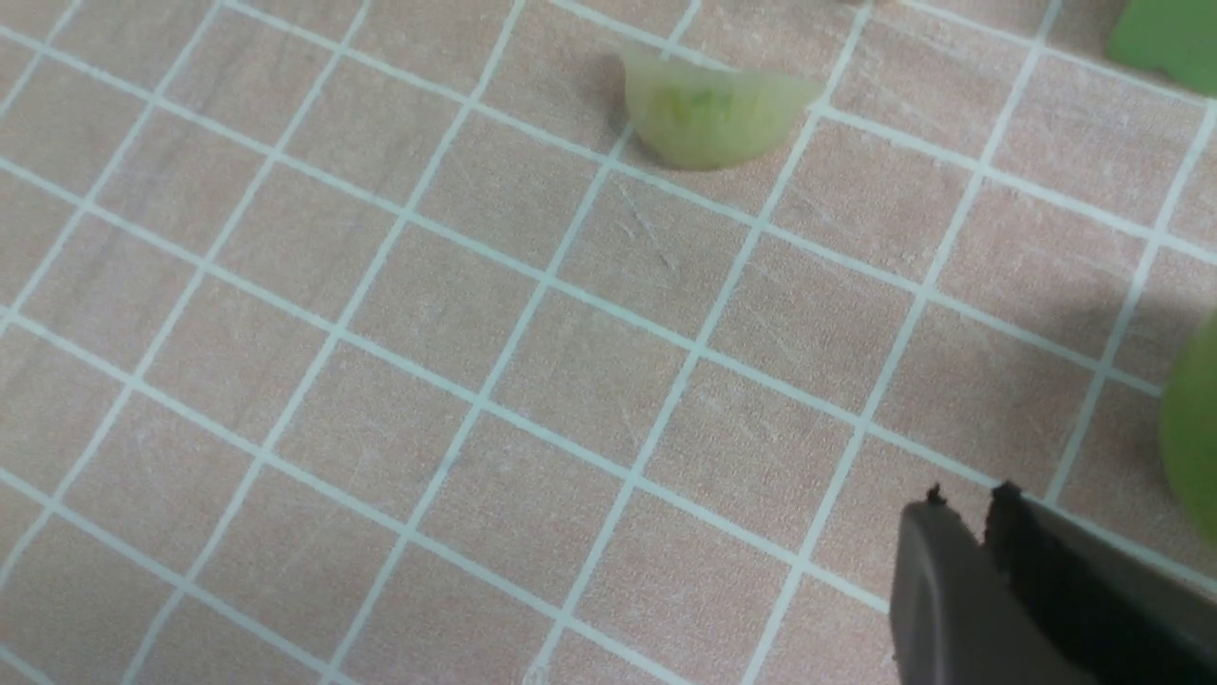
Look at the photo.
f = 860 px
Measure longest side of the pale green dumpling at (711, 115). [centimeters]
4.8
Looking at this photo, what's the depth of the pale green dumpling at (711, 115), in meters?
0.236
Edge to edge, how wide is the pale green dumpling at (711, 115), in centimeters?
2.7
